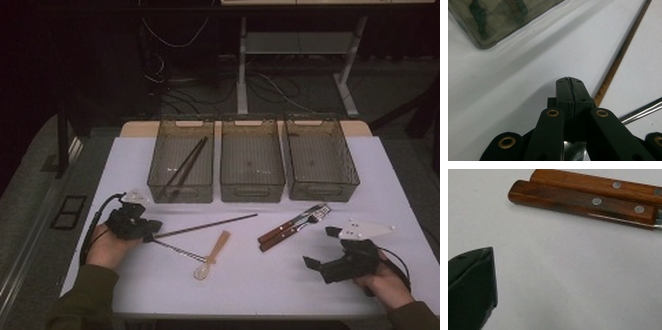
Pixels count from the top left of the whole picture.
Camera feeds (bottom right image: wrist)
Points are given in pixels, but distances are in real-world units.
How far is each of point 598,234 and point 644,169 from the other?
2.66 inches

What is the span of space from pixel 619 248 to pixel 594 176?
55 mm

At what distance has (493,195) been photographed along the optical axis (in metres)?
0.19

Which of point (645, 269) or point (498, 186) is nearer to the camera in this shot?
point (645, 269)

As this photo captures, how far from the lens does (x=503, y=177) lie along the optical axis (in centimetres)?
20.1

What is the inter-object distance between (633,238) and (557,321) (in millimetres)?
63

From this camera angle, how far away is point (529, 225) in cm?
16.7

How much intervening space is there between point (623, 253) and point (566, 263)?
0.03m

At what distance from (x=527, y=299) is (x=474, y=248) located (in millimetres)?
51

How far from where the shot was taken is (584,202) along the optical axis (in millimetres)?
158

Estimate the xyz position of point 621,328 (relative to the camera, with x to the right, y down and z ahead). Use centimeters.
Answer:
(3.1, 3.7, 11.9)

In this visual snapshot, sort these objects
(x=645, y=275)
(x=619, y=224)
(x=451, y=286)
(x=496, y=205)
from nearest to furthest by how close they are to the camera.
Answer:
1. (x=451, y=286)
2. (x=645, y=275)
3. (x=619, y=224)
4. (x=496, y=205)

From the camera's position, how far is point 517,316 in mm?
134

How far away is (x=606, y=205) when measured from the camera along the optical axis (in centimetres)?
15.4

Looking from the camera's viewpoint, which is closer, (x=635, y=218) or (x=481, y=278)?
(x=481, y=278)

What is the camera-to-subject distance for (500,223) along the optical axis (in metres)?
0.17

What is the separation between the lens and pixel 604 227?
0.509ft

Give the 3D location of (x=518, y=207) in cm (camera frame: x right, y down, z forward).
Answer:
(-2.4, -2.8, 17.9)

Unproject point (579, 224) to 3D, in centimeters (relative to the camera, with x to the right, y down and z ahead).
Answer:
(1.6, -1.6, 16.0)

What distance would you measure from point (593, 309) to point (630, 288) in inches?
0.85

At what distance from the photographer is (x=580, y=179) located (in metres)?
0.17

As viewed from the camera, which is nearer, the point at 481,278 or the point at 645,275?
the point at 481,278

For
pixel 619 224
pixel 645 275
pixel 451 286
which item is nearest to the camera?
pixel 451 286
